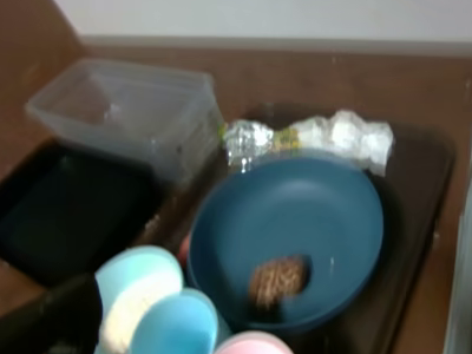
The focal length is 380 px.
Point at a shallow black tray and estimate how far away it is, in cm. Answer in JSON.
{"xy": [73, 204], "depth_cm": 56.0}
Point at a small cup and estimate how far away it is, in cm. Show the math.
Pixel: (181, 330)
Endpoints: (136, 332), (229, 332)
Span in pixels = 229 - 136 = 93 px
Real span: about 7.8 cm
Depth = focal length * real span / span in pixels = 380 * 7.8 / 93 = 31.9 cm
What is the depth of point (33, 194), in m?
0.60
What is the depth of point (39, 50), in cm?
94.0
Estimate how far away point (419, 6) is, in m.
0.57
